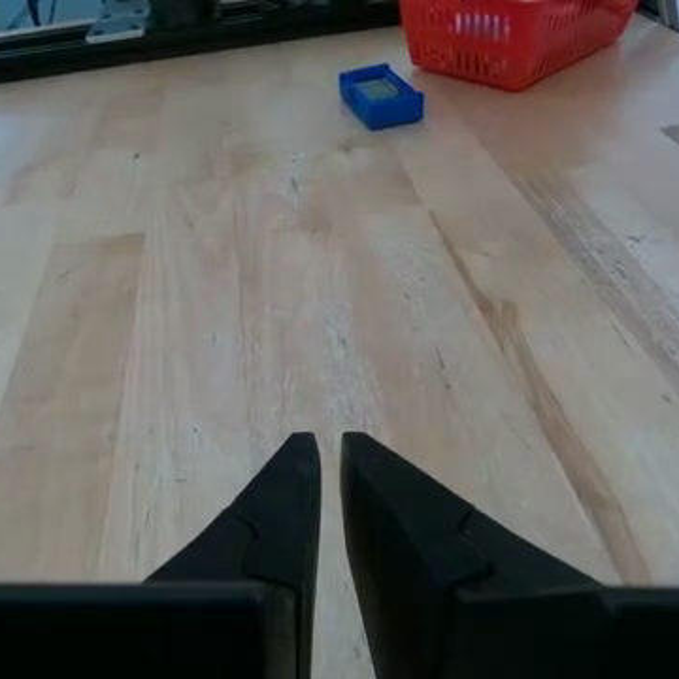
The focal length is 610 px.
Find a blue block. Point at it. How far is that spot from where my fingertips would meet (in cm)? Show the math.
Where the fingertips would meet: pixel (323, 453), depth ≈ 11.0 cm
Blue block: pixel (385, 102), depth ≈ 36.0 cm
Forward = object depth − fingertip depth = 36.0 − 11.0 = 25.0 cm
Right of the fingertips ≈ 6.0 cm
Down from the fingertips ≈ -16.3 cm
Total distance = √(forward² + right² + down²) = √(25.0² + 6.0² + (-16.3)²) = 30.4 cm
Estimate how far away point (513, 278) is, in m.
0.251
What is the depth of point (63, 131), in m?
0.425
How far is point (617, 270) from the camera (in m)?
0.246
